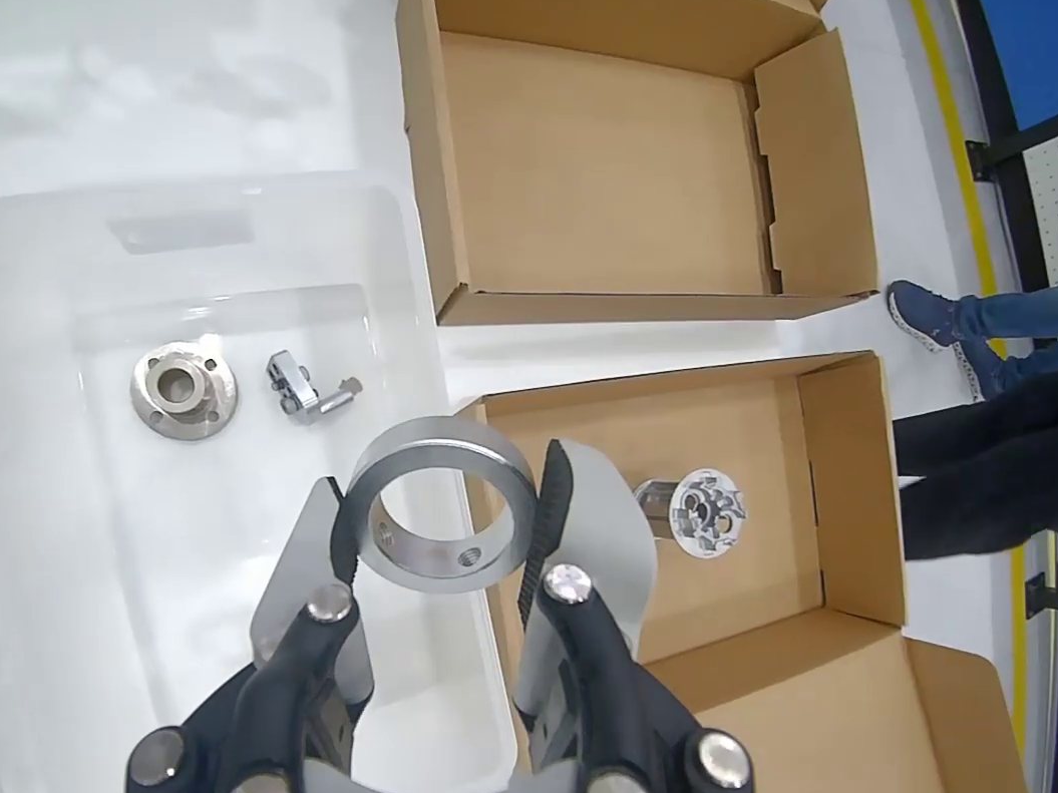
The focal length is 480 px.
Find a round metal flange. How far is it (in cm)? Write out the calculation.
Position in the image: (181, 387)
Endpoints: (184, 342), (184, 439)
Size in the image = 439 - 342 = 97 px
Actual size ≈ 5.8 cm
Distance from the camera = focal length × actual size / size in the image = 480 × 5.8 / 97 = 28.7 cm
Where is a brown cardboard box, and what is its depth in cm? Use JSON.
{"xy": [631, 118], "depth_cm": 36.9}
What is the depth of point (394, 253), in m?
0.31
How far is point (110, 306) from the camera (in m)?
0.27
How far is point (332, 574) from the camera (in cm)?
9.5
